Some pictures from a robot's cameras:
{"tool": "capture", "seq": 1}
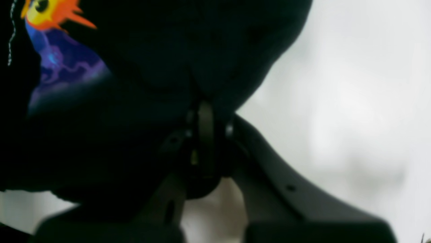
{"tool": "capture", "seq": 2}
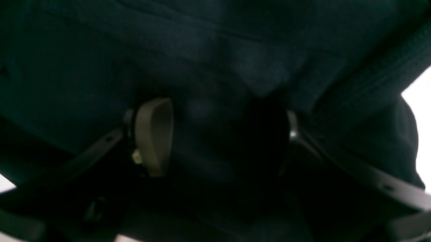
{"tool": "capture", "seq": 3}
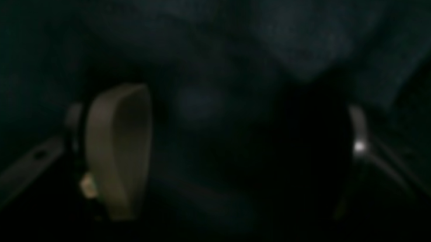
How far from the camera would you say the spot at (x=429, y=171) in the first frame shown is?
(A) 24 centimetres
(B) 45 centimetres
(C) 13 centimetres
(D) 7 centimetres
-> (C) 13 centimetres
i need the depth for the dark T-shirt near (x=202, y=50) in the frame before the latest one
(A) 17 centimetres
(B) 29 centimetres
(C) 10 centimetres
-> (C) 10 centimetres
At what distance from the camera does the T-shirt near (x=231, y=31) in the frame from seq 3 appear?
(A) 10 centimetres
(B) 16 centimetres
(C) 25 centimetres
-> (A) 10 centimetres
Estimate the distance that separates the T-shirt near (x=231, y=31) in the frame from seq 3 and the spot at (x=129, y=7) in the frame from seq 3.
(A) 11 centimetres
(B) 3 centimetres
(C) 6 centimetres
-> (B) 3 centimetres
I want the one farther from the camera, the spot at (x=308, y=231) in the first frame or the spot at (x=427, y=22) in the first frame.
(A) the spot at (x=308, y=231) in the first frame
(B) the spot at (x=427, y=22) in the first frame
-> (B) the spot at (x=427, y=22) in the first frame
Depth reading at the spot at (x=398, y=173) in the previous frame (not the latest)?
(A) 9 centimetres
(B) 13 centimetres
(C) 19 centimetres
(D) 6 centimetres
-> (A) 9 centimetres
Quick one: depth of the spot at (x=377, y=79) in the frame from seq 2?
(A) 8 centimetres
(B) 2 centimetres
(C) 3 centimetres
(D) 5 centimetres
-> (A) 8 centimetres
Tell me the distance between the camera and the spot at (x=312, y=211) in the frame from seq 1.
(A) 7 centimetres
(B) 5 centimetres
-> (B) 5 centimetres
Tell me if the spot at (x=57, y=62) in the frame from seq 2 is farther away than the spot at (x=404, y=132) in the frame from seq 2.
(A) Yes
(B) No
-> (A) Yes
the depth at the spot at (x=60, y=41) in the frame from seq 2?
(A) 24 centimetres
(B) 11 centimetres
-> (B) 11 centimetres
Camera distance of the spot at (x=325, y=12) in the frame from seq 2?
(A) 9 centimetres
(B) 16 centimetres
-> (A) 9 centimetres
